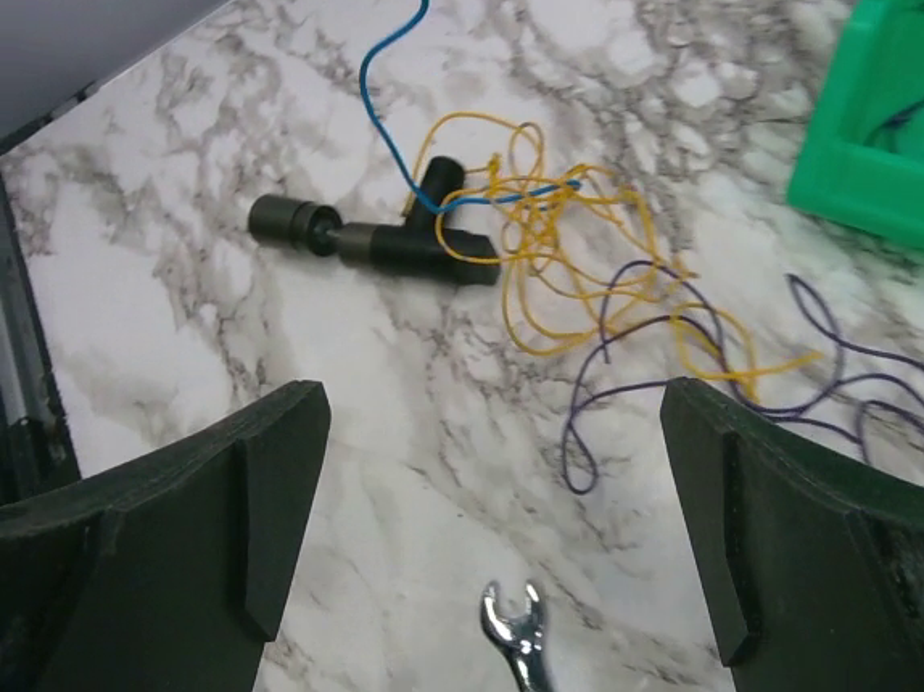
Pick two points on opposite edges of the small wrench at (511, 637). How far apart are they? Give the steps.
Actual size ~ 2.0 cm
Edges: (490, 640), (545, 634)
Apparent size = sqrt((545 - 490)**2 + (640 - 634)**2) = 55 px
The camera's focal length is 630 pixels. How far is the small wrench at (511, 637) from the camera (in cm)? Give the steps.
Depth = focal length * actual size / apparent size = 630 * 2.0 / 55 = 22.9 cm
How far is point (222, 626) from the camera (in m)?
0.097
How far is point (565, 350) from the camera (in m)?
0.273
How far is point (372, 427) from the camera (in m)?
0.279
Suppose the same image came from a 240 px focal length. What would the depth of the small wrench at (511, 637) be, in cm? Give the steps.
Depth = focal length * actual size / apparent size = 240 * 2.0 / 55 = 8.7 cm
